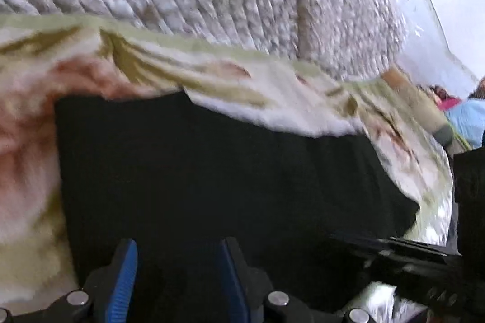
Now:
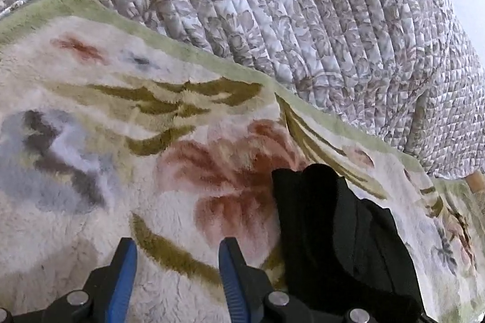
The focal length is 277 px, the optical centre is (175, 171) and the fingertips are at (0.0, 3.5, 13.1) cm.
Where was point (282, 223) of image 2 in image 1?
[62, 163]
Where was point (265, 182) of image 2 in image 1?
[49, 121]
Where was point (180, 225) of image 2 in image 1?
out of view
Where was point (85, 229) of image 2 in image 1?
out of view
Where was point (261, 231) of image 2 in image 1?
[35, 179]
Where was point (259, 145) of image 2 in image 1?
[55, 83]
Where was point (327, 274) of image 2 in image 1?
[94, 209]
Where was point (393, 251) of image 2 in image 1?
[268, 163]
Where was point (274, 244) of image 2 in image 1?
[51, 191]
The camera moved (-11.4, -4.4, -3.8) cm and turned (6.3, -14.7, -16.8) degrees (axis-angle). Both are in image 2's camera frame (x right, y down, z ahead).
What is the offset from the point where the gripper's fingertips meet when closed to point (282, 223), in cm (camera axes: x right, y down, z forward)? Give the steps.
Same point in image 1: (62, 163)
Lens distortion: too large to triangulate
Depth: about 21.2 cm
Right of the camera: about 8.7 cm
Down from the camera: about 4.3 cm
Offset = (right, down, depth) - fingertips = (8.7, 4.3, 21.2) - (0.0, 3.5, 13.1) = (8.7, 0.8, 8.1) cm
Between the fingers? no
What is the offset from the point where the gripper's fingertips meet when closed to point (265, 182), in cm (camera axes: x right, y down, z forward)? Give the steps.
Same point in image 1: (49, 121)
Lens distortion: too large to triangulate
Depth: about 25.1 cm
Right of the camera: about 8.4 cm
Down from the camera: about 1.1 cm
Offset = (right, down, depth) - fingertips = (8.4, 1.1, 25.1) - (0.0, 3.5, 13.1) = (8.4, -2.4, 12.0) cm
Between the fingers? no
